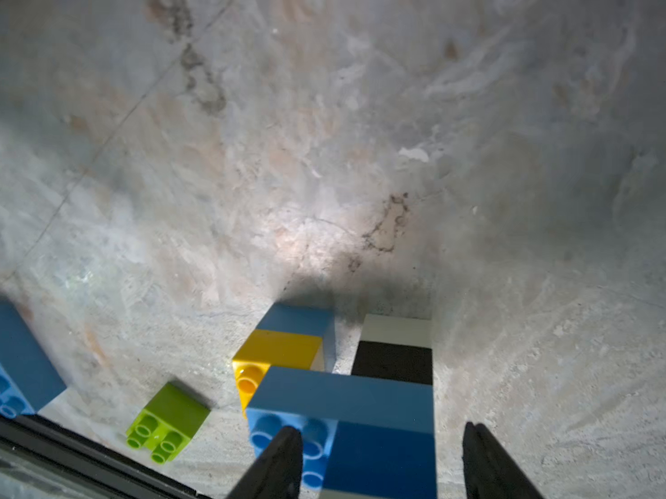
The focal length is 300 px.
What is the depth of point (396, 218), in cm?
13.1
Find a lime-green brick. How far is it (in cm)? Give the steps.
Pixel: (172, 417)
Edge pixels: (143, 409), (188, 442)
Apparent span = sqrt((188 - 143)^2 + (442 - 409)^2) = 56 px
Physical span ≈ 3.2 cm
Distance = focal length * physical span / apparent span = 300 * 3.2 / 56 = 17.1 cm
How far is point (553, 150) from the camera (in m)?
0.115
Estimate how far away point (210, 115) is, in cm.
11.9
